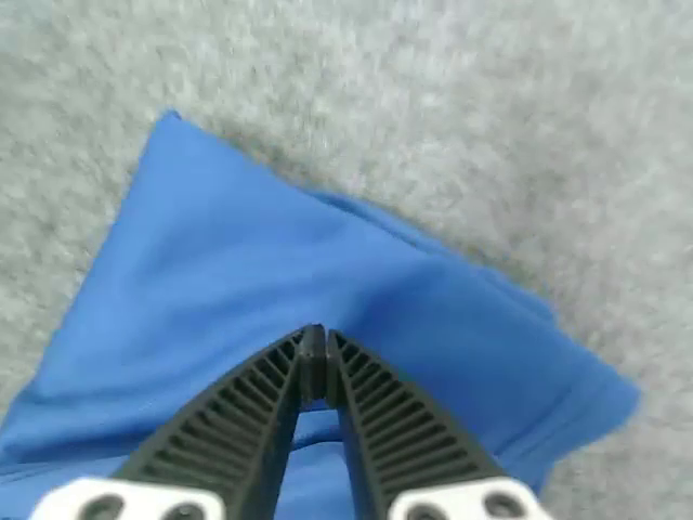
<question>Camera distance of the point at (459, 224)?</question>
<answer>roughly 205 millimeters</answer>
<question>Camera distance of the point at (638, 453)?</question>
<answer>roughly 206 millimeters</answer>
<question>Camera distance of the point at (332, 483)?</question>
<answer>roughly 171 millimeters</answer>
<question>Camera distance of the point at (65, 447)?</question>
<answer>roughly 161 millimeters</answer>
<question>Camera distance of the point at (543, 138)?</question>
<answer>roughly 217 millimeters</answer>
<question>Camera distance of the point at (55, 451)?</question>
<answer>roughly 161 millimeters</answer>
